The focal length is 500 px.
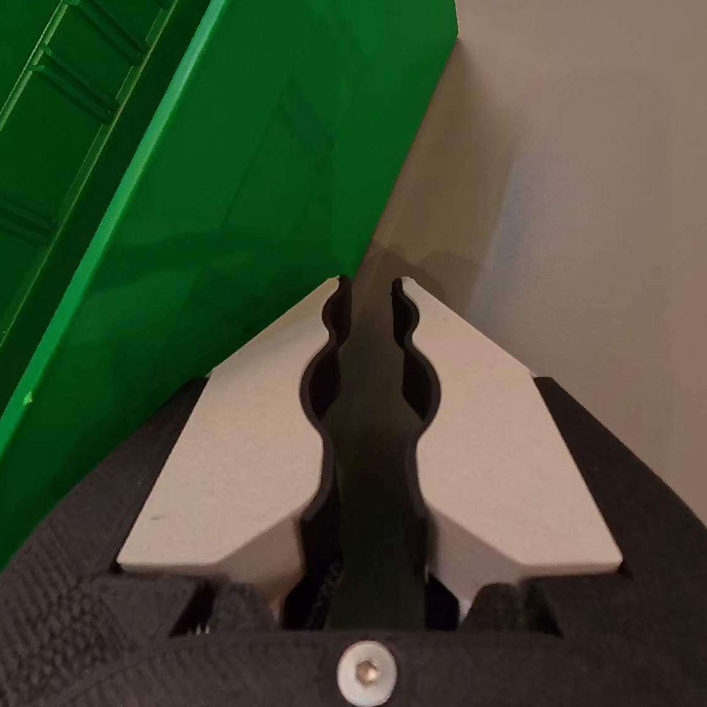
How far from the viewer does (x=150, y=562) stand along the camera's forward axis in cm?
6.6

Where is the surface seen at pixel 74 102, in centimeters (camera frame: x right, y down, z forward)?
(-8.9, -8.1, 16.0)

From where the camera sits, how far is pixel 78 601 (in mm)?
62

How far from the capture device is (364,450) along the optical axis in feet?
0.54

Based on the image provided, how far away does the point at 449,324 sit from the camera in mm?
109

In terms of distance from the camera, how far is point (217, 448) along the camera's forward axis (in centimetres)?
8.1

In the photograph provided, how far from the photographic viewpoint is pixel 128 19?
16.4 centimetres

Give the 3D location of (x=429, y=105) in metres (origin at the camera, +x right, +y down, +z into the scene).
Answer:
(0.029, -0.095, 0.184)

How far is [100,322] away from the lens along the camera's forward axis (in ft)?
0.28

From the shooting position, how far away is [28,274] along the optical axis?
16.6 centimetres

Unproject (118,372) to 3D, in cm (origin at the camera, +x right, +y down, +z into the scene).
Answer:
(-4.2, 0.3, 9.3)

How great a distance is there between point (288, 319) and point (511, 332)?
0.252ft

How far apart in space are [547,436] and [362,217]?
105 millimetres

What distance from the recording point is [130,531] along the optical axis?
0.07 metres
